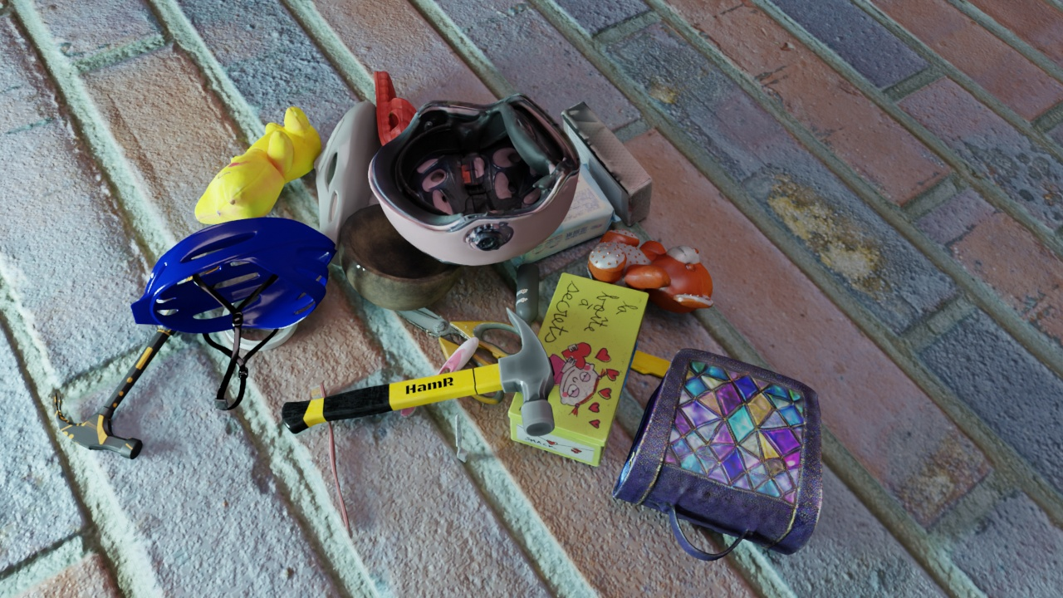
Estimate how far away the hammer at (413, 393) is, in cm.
89.0
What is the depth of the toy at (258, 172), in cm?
106.0
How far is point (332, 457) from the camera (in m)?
0.886
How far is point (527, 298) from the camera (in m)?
1.007
